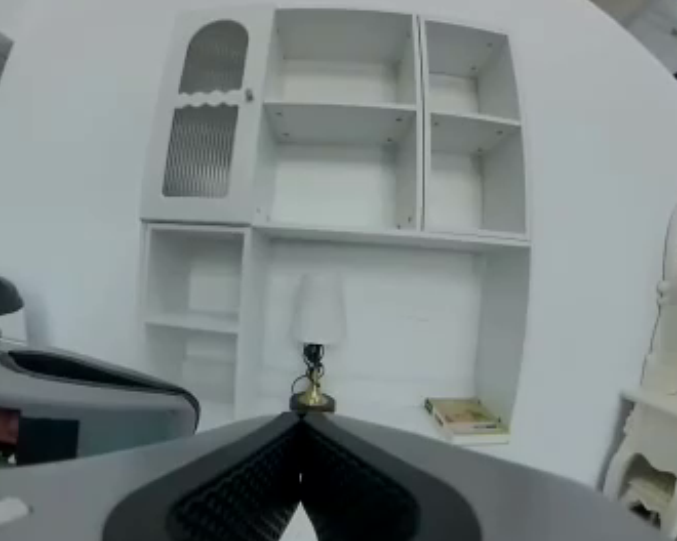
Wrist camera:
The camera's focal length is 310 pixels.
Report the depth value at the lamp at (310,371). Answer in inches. about 32.9 in
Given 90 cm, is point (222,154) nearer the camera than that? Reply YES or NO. YES
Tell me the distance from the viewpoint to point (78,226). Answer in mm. about 936 mm
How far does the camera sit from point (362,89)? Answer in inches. about 37.2 in
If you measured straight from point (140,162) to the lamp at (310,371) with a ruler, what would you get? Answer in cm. about 92.4 cm
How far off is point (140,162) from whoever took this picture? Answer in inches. about 37.0 in
